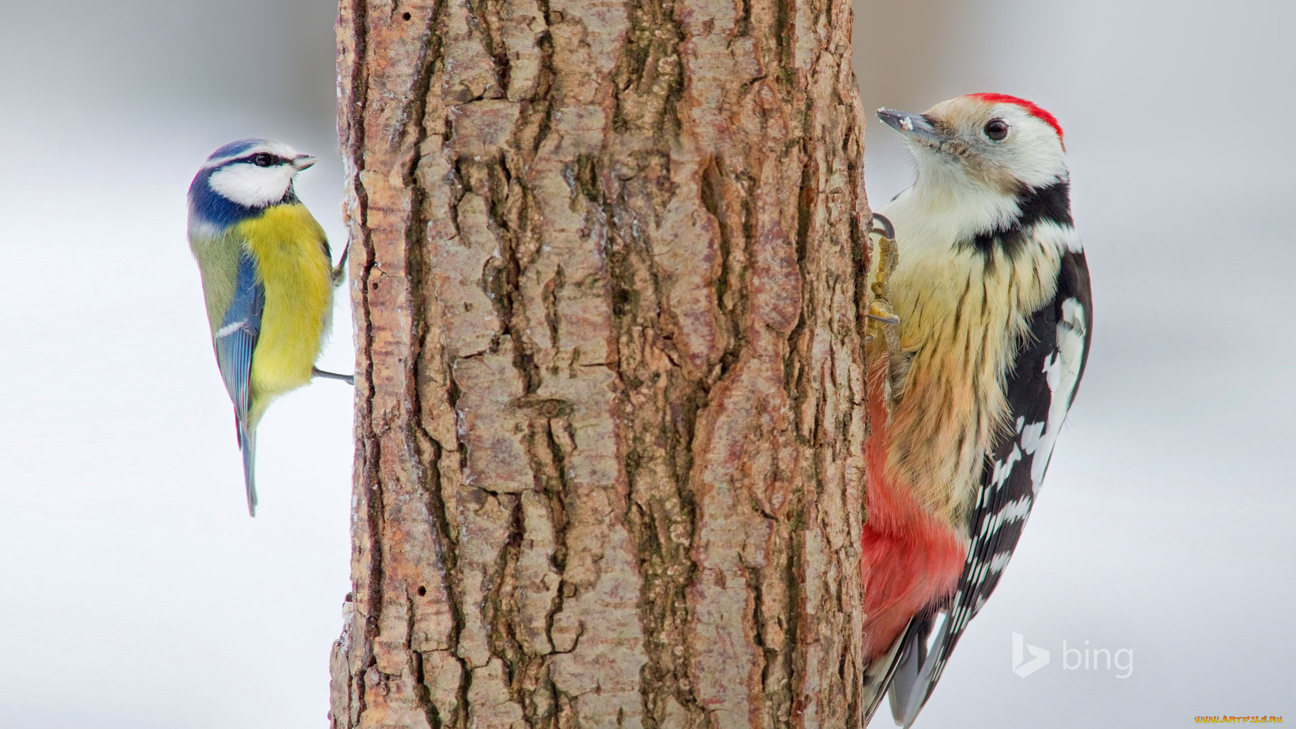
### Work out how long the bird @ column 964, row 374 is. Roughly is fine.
19 centimetres.

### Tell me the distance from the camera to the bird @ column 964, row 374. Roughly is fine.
37 centimetres.

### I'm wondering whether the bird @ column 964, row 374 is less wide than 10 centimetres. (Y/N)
Y.

